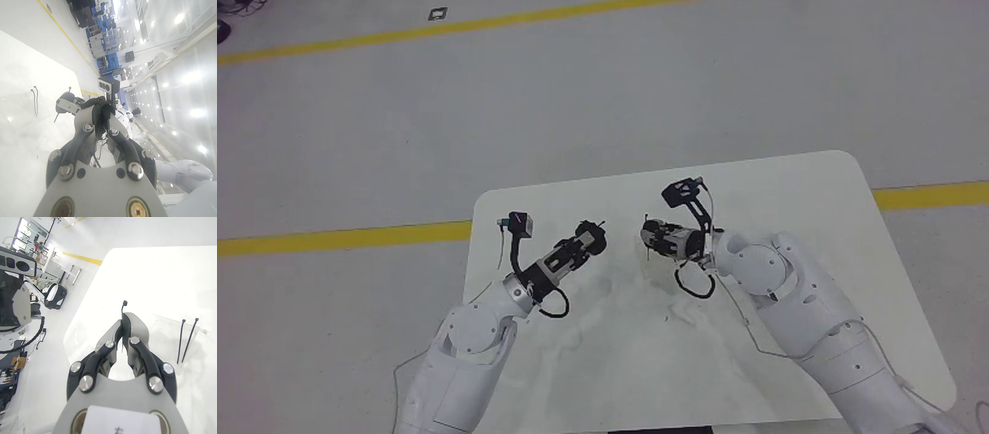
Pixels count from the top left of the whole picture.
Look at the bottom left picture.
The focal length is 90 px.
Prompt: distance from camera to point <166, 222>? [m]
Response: Estimated at 0.957 m.

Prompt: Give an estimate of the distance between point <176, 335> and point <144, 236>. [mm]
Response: Looks like 1660 mm.

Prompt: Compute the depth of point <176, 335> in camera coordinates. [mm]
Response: About 187 mm from the camera.

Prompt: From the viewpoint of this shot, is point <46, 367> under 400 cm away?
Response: Yep.

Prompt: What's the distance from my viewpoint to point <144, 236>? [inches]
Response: 45.3 in from the camera.

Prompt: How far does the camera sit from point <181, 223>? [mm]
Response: Point <181, 223> sits about 826 mm away.

